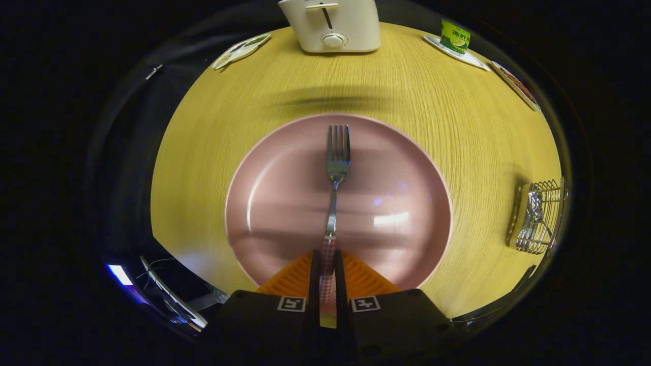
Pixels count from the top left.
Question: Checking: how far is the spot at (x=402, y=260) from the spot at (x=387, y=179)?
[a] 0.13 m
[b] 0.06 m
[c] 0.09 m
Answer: [c]

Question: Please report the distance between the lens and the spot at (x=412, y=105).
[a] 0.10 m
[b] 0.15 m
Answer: [b]

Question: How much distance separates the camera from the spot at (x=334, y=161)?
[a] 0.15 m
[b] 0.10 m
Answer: [a]

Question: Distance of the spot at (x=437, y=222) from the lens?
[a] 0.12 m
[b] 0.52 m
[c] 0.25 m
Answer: [a]

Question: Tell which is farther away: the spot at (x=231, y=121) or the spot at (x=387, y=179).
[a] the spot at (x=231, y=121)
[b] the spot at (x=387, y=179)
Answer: [a]

